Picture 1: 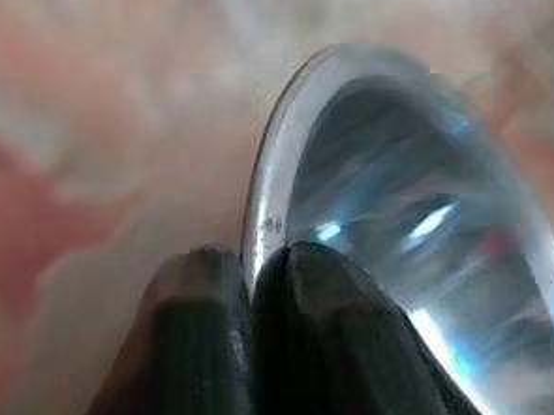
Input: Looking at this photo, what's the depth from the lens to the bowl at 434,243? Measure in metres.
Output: 0.203m
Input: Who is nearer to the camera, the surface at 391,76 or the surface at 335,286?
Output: the surface at 335,286
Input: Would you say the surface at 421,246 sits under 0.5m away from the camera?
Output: yes
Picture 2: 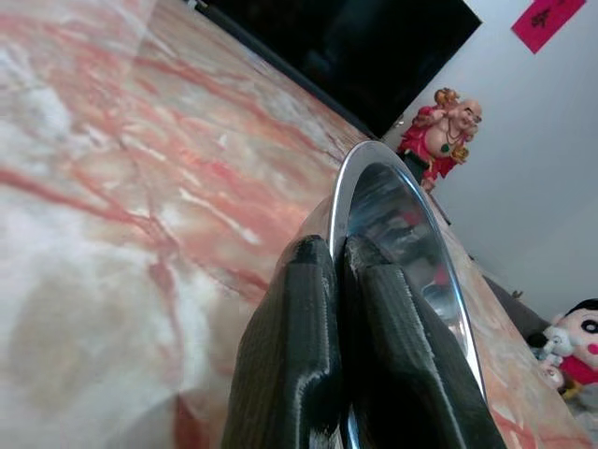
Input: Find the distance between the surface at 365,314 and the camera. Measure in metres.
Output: 0.067m
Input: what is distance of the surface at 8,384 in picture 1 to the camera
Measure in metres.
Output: 0.140m
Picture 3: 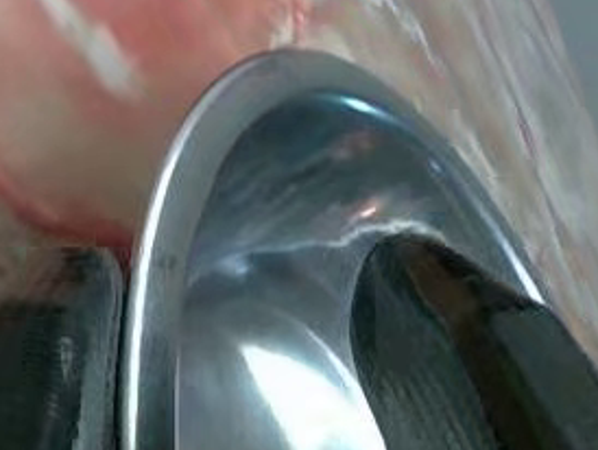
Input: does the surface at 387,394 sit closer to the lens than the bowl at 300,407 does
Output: yes
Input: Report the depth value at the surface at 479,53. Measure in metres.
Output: 0.451m
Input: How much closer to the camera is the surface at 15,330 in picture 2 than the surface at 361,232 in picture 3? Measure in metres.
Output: 0.044m
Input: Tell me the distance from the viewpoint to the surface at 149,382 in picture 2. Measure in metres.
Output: 0.158m
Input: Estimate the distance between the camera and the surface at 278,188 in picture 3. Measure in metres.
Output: 0.169m
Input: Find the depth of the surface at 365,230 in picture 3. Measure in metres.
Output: 0.186m
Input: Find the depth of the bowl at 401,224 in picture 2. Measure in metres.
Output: 0.212m
